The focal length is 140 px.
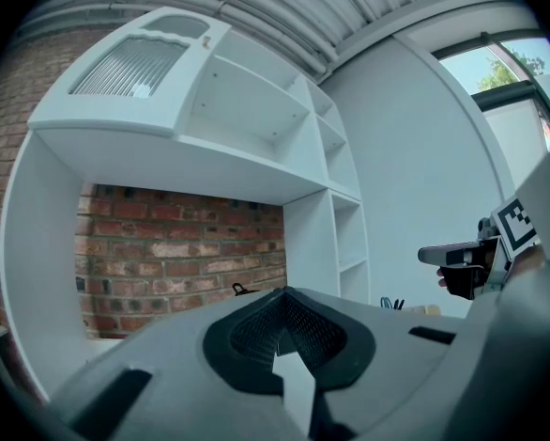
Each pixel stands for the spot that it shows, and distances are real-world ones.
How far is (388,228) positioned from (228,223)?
84.4 cm

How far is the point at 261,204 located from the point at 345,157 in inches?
18.91

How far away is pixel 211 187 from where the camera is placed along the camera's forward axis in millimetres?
373

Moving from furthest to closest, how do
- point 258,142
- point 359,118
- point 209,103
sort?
point 359,118 → point 258,142 → point 209,103

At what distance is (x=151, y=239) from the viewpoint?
1.179 feet

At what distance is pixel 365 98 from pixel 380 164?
23.12 inches

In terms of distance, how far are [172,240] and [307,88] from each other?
814 millimetres

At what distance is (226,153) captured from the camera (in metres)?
0.232

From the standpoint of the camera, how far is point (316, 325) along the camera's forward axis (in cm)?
6.9

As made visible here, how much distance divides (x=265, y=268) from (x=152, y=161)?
1.730 ft

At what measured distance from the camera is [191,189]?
0.369 m

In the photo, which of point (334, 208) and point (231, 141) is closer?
point (231, 141)

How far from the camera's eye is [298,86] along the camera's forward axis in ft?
1.688

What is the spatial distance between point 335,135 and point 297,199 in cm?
38.7

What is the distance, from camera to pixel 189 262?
0.419 metres

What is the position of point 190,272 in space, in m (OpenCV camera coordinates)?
(-0.279, 0.171, 0.415)

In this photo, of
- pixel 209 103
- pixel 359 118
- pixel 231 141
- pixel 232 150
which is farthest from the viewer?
pixel 359 118

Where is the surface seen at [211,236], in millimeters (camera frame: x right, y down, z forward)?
(-224, 57, 478)

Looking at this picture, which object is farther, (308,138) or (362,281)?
(362,281)

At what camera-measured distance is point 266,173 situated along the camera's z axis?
1.041 ft

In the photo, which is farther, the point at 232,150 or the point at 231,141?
the point at 231,141

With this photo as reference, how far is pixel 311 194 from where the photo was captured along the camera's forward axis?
468 millimetres

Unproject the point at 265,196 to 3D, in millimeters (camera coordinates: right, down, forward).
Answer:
(-33, -82, 473)
